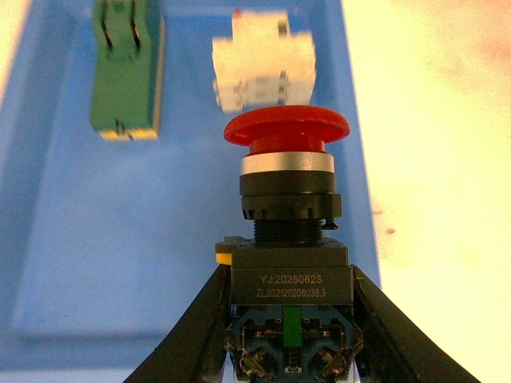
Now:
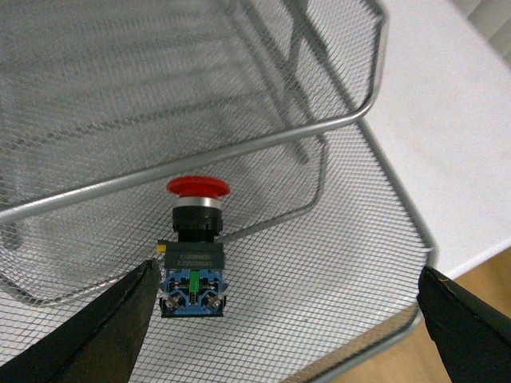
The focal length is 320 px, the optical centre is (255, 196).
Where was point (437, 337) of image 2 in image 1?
on the gripper
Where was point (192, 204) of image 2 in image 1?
moved
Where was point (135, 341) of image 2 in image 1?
on the gripper
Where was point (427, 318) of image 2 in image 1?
on the gripper
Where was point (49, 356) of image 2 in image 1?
on the gripper
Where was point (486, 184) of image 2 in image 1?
out of view
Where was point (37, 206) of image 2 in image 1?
out of view
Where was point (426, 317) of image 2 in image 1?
on the gripper
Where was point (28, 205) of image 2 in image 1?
out of view
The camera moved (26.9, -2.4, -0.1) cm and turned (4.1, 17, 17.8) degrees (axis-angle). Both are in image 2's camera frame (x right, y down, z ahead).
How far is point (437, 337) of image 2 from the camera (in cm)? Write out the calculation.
In image 1: it moves with the camera, so can't triangulate
Depth by eye ~ 9.1 cm
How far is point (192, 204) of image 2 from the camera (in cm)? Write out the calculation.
In image 1: it moved, so can't triangulate
Depth by eye ~ 18.4 cm
